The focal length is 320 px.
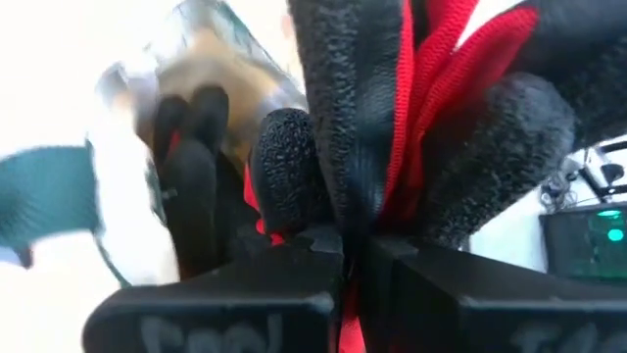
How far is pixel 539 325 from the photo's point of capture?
1.54 inches

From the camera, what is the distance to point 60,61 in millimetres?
209

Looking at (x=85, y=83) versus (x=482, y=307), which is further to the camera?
(x=85, y=83)

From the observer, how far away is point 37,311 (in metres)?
0.18

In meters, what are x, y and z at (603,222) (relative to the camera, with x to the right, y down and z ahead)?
(2.025, 0.308, 2.206)

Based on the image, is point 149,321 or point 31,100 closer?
point 149,321

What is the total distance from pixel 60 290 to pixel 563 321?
236 mm

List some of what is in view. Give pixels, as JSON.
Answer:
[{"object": "bunched gloves", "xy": [393, 196]}]

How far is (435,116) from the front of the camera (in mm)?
80

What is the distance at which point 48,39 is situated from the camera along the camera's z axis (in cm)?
20.9

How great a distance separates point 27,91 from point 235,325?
0.797ft

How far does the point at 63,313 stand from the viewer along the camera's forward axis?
7.21 inches

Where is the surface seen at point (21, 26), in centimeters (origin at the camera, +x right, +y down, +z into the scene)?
(-18.8, -9.7, 20.3)

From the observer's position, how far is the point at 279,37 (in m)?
0.31

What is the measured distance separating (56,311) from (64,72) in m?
0.15

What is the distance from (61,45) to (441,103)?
9.92 inches

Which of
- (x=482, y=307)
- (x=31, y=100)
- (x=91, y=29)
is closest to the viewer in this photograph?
(x=482, y=307)

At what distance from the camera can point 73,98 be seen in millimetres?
209
